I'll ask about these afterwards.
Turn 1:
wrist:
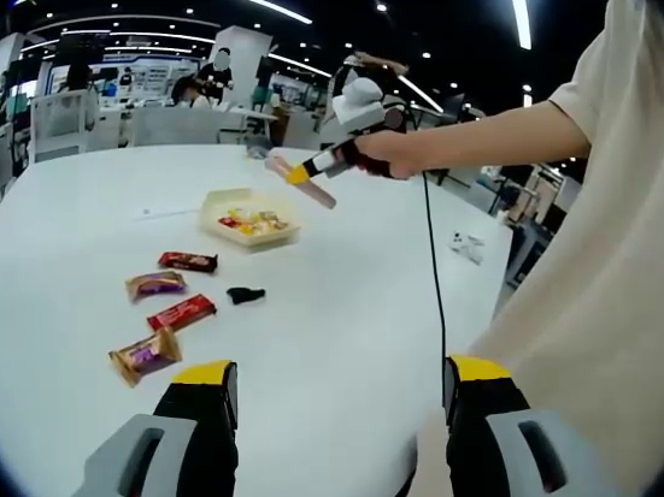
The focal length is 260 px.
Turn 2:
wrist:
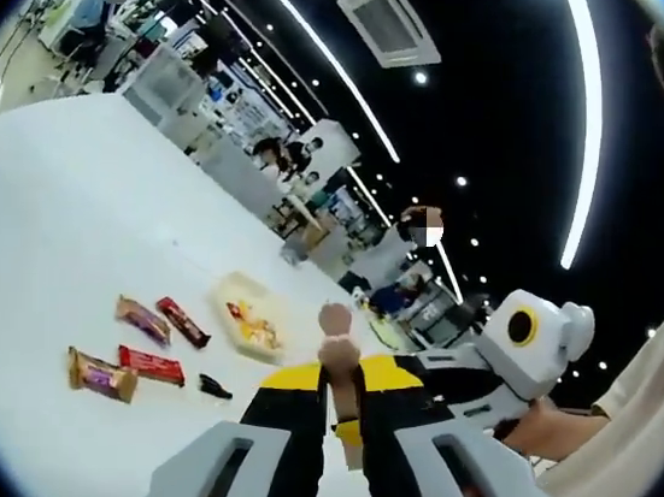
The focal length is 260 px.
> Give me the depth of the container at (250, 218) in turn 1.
0.482 metres
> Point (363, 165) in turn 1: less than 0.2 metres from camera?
no
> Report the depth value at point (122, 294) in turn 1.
0.250 metres
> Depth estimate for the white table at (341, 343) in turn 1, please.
0.317 metres
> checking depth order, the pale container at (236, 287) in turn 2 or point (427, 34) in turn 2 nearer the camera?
the pale container at (236, 287) in turn 2
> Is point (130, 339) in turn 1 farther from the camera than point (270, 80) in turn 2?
no
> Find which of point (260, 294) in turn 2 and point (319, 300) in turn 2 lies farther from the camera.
point (319, 300) in turn 2
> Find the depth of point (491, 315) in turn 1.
0.471 metres
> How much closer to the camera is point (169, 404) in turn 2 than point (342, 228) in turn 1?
0.414 metres
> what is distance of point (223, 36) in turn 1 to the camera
3.542 metres
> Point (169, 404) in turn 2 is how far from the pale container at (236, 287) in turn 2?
0.342 metres
